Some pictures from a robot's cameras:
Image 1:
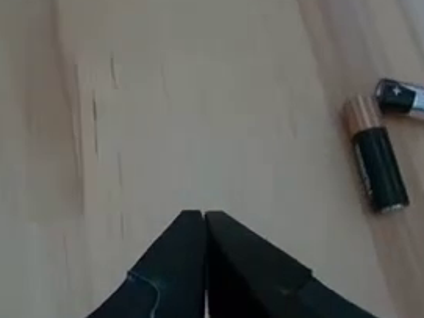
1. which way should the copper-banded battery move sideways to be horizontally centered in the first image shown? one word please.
Left
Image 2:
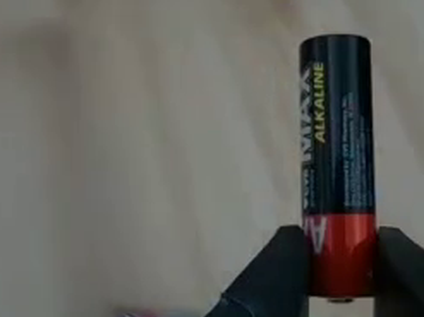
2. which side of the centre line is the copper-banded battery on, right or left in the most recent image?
Right
